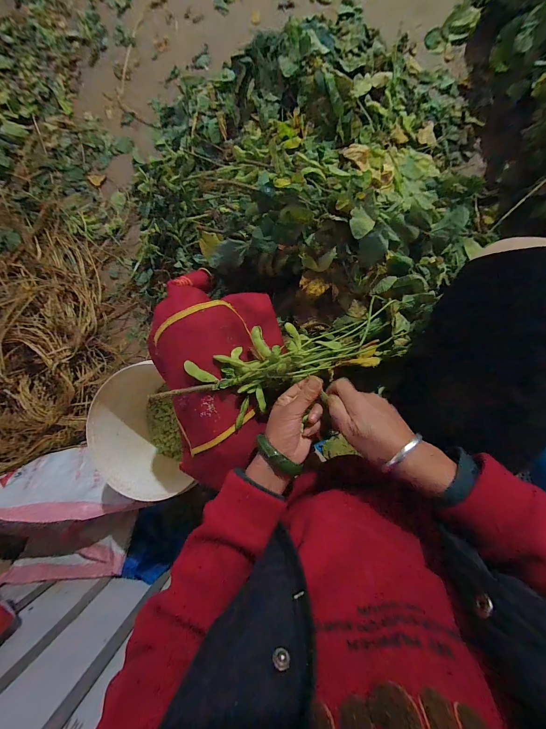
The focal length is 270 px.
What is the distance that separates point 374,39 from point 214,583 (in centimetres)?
101.9

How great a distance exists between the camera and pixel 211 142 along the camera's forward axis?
26.79 inches

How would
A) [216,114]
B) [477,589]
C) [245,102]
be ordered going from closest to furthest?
[477,589]
[245,102]
[216,114]

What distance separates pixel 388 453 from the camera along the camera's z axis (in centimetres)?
28.0

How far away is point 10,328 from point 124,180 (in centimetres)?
57.6

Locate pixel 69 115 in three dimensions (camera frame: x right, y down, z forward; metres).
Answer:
(-0.661, -0.809, 0.882)

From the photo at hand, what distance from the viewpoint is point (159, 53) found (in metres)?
0.84

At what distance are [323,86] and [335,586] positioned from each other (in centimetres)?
83.2

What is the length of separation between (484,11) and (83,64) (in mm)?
1165

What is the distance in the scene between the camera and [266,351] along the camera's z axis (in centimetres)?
36.8

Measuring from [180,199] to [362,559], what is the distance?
835mm

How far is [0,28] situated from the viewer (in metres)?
0.90

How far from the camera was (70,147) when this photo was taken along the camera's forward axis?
88.9cm

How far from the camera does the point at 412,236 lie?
45.6 cm

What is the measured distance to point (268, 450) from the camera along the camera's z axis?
317 mm

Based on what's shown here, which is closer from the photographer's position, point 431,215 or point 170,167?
point 431,215

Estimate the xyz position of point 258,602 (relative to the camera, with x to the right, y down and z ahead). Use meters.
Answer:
(-0.012, 0.186, 0.213)

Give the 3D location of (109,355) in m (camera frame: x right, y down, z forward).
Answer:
(-0.522, -0.028, 0.868)

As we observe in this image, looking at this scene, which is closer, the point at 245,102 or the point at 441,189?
the point at 441,189

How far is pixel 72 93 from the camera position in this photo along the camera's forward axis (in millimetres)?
880

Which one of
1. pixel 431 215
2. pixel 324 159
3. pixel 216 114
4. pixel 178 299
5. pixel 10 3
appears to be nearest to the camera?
pixel 178 299

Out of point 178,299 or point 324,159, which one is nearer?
point 178,299

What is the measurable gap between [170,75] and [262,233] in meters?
0.83
